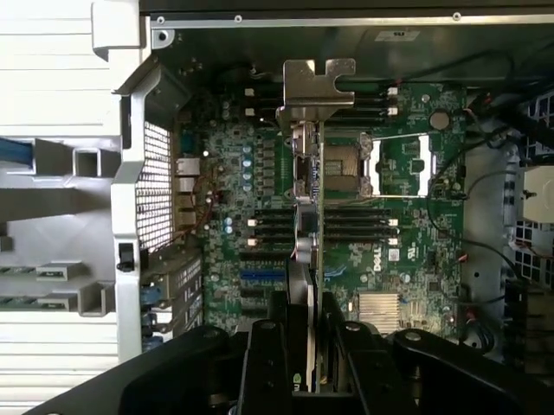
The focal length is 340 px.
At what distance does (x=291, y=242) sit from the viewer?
1.217 ft

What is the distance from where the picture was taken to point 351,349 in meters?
0.10

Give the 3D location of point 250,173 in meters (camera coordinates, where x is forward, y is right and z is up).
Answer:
(0.366, -0.028, 0.041)

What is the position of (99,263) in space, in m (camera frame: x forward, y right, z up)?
(0.396, -0.208, -0.061)

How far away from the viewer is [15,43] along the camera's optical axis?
390 millimetres

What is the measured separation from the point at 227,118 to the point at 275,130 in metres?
0.05

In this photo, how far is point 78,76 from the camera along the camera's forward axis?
1.281ft

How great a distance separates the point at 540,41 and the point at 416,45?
84mm

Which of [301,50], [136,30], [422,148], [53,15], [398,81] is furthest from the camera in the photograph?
[53,15]

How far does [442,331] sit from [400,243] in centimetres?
11.0

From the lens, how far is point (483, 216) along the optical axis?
0.38m

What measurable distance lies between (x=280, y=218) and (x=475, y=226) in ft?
0.72

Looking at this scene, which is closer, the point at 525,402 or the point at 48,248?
the point at 525,402

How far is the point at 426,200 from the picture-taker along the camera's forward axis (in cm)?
36.3

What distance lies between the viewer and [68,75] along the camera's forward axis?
15.39 inches

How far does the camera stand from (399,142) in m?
0.36

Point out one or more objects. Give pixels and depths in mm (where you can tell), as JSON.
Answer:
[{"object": "gpu", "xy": [309, 225]}, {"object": "CPU socket", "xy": [346, 169], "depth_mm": 364}]
